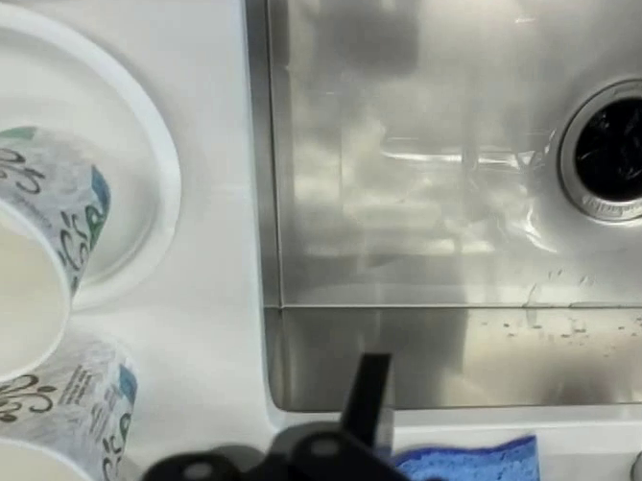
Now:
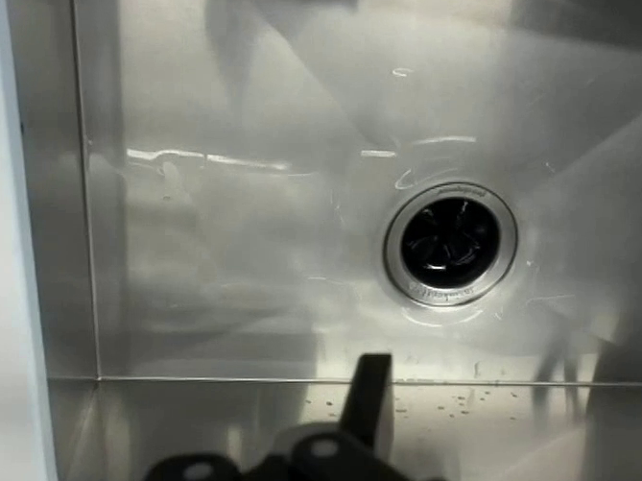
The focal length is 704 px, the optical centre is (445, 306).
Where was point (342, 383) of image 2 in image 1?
[513, 309]
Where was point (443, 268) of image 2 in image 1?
[619, 178]
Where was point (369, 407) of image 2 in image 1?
on the gripper
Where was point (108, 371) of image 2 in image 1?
[289, 298]
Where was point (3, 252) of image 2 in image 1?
[232, 125]
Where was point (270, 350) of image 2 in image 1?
[442, 275]
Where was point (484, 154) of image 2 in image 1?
out of view
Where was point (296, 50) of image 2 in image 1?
out of view
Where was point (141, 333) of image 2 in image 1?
[320, 259]
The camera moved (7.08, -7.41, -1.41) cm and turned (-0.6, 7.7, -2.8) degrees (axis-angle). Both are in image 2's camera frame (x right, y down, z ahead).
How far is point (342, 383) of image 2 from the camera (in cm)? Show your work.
Same point in image 1: (513, 309)
Lens distortion: small
Without the rotation = (513, 309) rotated by (0.6, -7.7, 2.8) degrees = (418, 303)
Disparity in y = 303 - 383 = -80 px
Pixels from centre = 303 - 306 = -3 px
Depth = (focal length · move down - pixels from centre · move ahead) / disparity = (704 · (-7.41) - (-3) · (-1.41)) / (-80) = (-5216.64 - 4.23) / (-80) = -5220.87 / (-80) = 65.3 cm
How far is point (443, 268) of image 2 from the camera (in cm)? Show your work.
Same point in image 1: (619, 178)
Lens distortion: small
Without the rotation = (619, 178) rotated by (0.6, -7.7, 2.8) degrees = (528, 180)
Disparity in y = 180 - 268 = -88 px
Pixels from centre = 180 - 306 = -126 px
Depth = (focal length · move down - pixels from centre · move ahead) / disparity = (704 · (-7.41) - (-126) · (-1.41)) / (-88) = (-5216.64 - 177.66) / (-88) = -5394.3 / (-88) = 61.3 cm
